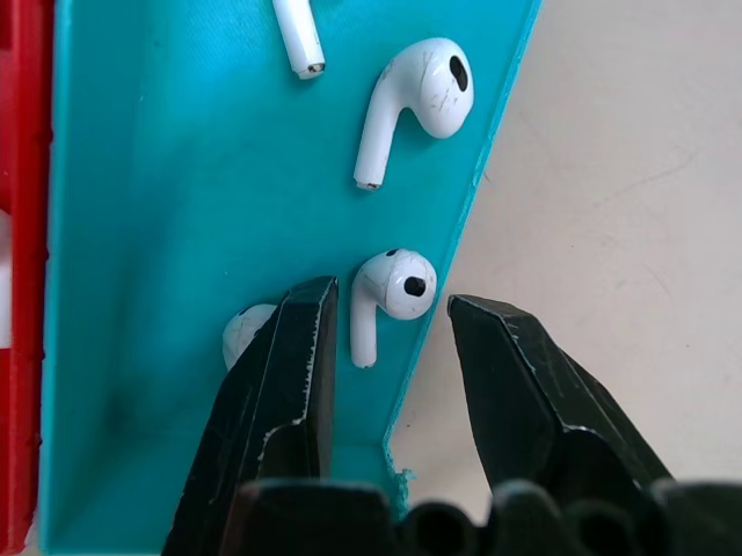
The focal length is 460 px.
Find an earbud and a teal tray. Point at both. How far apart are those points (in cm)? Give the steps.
Earbud: at (398, 280), depth ~ 9.0 cm
Teal tray: at (204, 194), depth ~ 8.9 cm
Difference across the image ~ 4.1 cm
Depth difference = 9.0 - 8.9 = 0.1 cm
Distance = sqrt(difference across the image**2 + depth difference**2) = sqrt(4.1**2 + 0.1**2) = 4.1 cm
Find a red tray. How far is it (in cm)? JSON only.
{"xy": [27, 20], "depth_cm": 5.3}
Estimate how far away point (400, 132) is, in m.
0.091
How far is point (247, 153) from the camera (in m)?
0.088
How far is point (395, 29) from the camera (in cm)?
8.4
